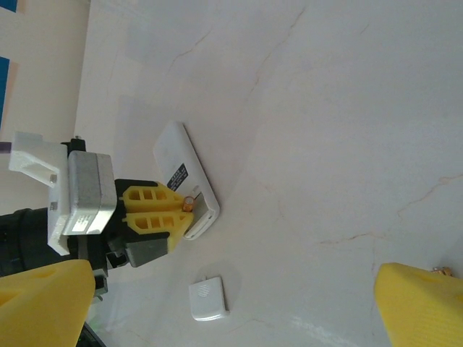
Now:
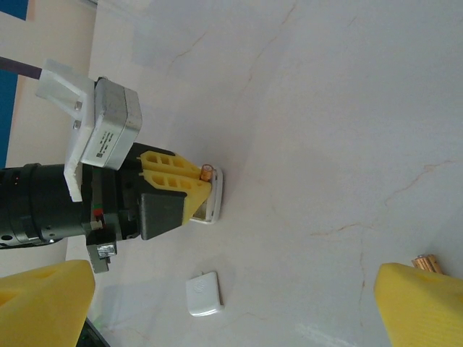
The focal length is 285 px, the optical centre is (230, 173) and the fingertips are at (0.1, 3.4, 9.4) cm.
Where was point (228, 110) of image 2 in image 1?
[233, 112]
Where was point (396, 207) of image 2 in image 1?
[410, 218]
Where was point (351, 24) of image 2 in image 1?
[364, 31]
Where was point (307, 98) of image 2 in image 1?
[316, 104]
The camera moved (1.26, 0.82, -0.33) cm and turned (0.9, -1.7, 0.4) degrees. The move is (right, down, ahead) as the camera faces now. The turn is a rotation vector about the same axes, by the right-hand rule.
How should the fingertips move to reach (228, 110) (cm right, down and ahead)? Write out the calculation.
Match in image 1: (233, 112)
Lens distortion: small
With the camera's turn undone = (233, 112) rotated by (-0.9, 1.7, -0.4) degrees = (241, 117)
Shift in x = 241 − 228 = 13 px
Pixels from centre = 241 − 230 = 11 px
Depth = (focal length × move right − pixels from centre × move ahead) / shift = (285 × 1.26 − 11 × (-0.33)) / 13 = (359.1 − (-3.63)) / 13 = 362.73 / 13 = 27.9 cm
Right of the camera = (x − centre x) × depth / focal length = (228 − 230) × 27.9 / 285 = -0.2 cm
Down from the camera = (y − centre y) × depth / focal length = (110 − 173) × 27.9 / 285 = -6.2 cm
From the fingertips = (right, down, depth) − fingertips = (-0.2, -6.2, 27.9) − (0.1, 3.4, 9.4) = (-0.3, -9.6, 18.5) cm
Between the fingers? no
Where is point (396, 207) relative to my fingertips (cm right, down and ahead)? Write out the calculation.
Match in image 1: (410, 218)
Lens distortion: small
With the camera's turn undone = (410, 218) rotated by (-0.9, 1.7, -0.4) degrees = (423, 222)
Shift in x = 423 − 396 = 27 px
Pixels from centre = 423 − 230 = 193 px
Depth = (focal length × move right − pixels from centre × move ahead) / shift = (285 × 1.26 − 193 × (-0.33)) / 27 = (359.1 − (-63.69)) / 27 = 422.79 / 27 = 15.7 cm
Right of the camera ≈ 9.3 cm
Down from the camera ≈ 1.9 cm
From the fingertips = (right, down, depth) − fingertips = (9.3, 1.9, 15.7) − (0.1, 3.4, 9.4) = (9.2, -1.5, 6.3) cm
Between the fingers? no
